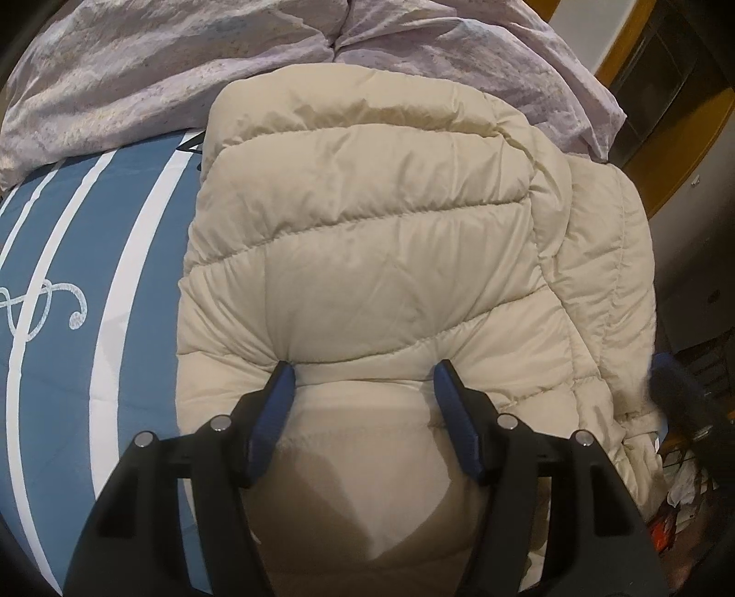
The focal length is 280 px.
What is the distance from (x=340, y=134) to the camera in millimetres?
96

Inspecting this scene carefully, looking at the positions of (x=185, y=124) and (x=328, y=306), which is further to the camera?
(x=185, y=124)

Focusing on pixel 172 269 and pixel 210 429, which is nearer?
pixel 210 429

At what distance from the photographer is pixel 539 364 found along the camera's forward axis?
10.7 cm

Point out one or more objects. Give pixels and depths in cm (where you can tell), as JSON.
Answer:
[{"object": "beige quilted puffer jacket", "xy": [368, 257], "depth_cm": 9.5}, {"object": "crumpled lilac duvet", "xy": [230, 60]}]

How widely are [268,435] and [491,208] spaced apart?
0.391ft

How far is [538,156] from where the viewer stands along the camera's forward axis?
4.40 inches

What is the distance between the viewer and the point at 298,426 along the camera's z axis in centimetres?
9.3

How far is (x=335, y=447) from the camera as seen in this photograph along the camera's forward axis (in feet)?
0.289

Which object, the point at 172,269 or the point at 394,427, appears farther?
the point at 172,269

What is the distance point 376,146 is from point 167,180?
0.244m

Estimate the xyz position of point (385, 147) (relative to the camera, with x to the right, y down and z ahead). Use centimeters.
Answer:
(0.7, -5.8, 9.6)

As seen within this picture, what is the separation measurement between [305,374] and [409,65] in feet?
1.162

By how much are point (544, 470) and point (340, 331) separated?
0.083m

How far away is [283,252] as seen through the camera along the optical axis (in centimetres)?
9.4

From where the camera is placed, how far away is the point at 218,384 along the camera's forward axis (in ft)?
0.316

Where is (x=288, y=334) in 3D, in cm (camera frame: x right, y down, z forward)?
(-2.9, 1.2, 10.1)

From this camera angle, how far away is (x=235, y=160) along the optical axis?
0.295 ft
